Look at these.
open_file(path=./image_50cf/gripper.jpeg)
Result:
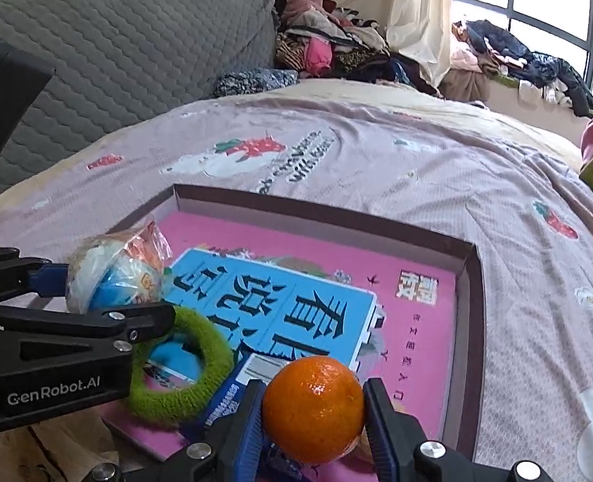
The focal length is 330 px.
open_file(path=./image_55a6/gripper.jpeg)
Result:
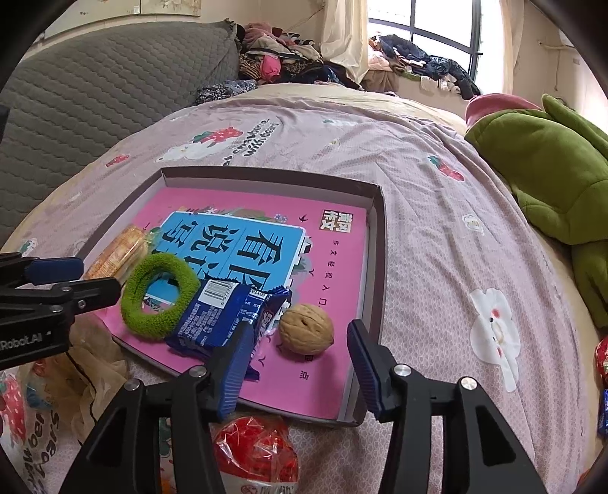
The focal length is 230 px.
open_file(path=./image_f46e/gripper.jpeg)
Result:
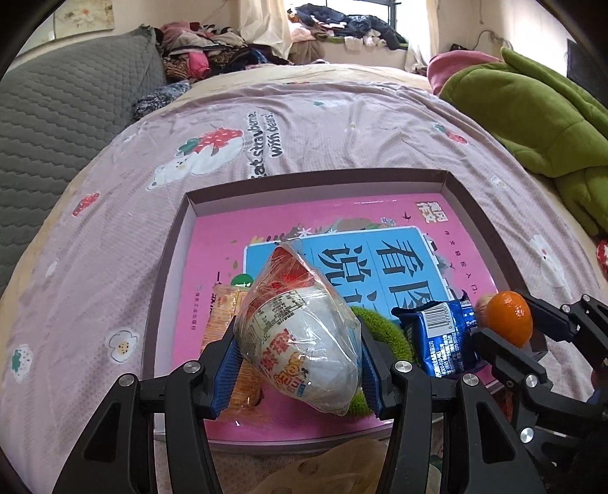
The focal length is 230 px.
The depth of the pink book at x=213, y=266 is 195 millimetres.
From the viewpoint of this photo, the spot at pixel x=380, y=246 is 197 millimetres away.
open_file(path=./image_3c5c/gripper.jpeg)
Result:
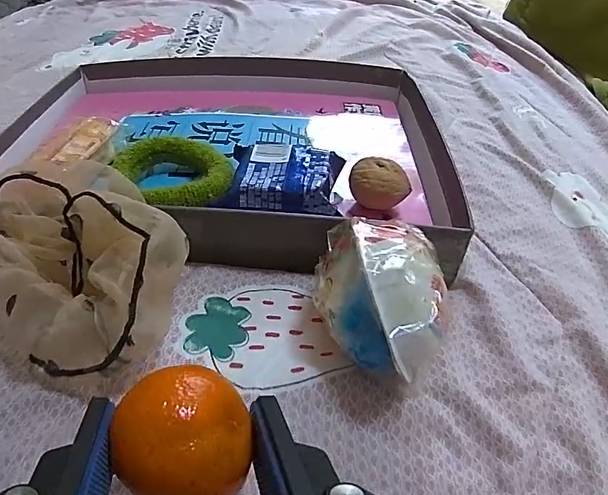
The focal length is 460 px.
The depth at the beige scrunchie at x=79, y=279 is 169 millimetres.
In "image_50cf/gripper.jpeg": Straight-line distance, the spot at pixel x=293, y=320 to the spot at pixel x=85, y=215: 307 millimetres.
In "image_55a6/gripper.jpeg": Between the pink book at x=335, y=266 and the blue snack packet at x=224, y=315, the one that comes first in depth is the blue snack packet.
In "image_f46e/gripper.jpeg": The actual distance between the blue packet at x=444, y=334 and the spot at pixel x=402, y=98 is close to 586 millimetres.
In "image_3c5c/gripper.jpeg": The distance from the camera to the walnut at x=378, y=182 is 243 millimetres.
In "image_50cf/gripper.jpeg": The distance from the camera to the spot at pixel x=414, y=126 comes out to 618 millimetres.
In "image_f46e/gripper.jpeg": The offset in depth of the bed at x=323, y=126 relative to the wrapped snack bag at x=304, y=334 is 270 millimetres.
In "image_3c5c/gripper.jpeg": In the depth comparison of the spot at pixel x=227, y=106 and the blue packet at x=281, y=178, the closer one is the blue packet at x=281, y=178.
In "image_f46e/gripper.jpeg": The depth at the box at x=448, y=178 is 221 millimetres.
